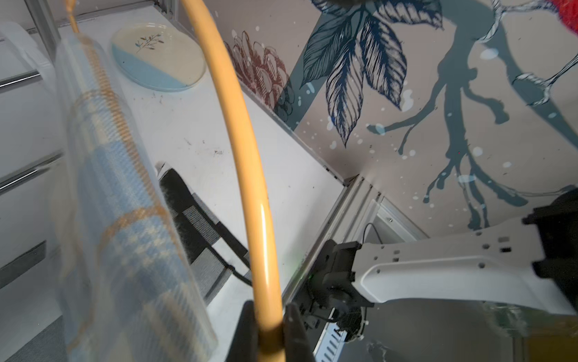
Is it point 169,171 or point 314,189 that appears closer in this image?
point 169,171

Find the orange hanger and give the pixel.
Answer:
(232, 122)

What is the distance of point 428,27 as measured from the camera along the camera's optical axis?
418 millimetres

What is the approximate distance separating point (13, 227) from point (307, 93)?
0.606m

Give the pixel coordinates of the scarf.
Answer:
(117, 194)

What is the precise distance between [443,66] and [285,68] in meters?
0.342

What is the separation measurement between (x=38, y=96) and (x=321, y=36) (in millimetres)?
564

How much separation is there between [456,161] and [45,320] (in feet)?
2.435

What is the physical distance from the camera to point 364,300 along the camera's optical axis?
336mm

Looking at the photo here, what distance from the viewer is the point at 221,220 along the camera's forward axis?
446 mm

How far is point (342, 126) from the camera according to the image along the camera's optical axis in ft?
2.020

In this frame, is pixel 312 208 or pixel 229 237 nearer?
pixel 229 237

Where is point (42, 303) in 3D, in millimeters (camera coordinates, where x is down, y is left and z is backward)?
(152, 328, -286)

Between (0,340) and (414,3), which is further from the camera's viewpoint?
(414,3)

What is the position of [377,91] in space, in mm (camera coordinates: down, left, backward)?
(-182, -190, -522)

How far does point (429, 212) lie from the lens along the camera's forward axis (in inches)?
24.74

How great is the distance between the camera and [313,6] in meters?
0.488

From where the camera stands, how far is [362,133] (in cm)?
59.7

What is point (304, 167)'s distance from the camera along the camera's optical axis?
0.600 meters
